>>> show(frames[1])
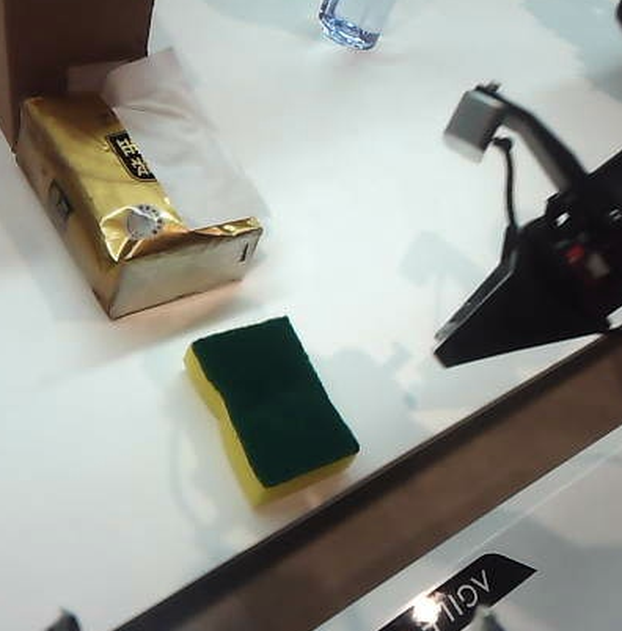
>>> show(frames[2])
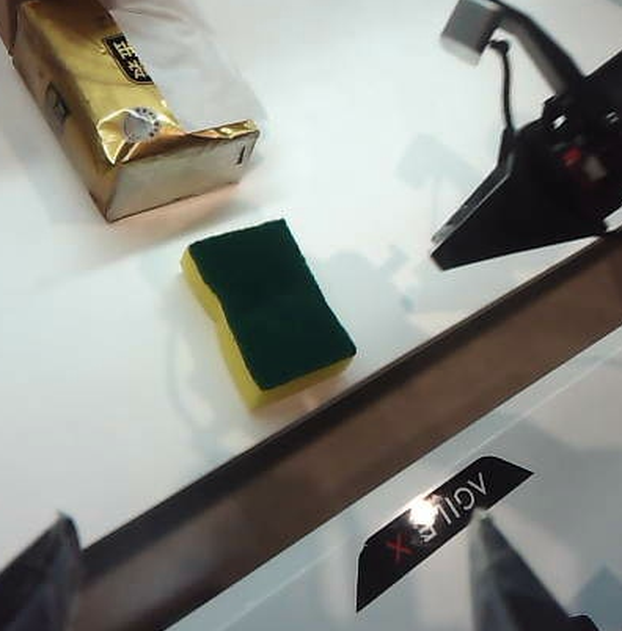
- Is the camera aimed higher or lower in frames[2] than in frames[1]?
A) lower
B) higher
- A
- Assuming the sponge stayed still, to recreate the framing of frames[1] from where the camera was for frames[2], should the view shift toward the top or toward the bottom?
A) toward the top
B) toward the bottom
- A
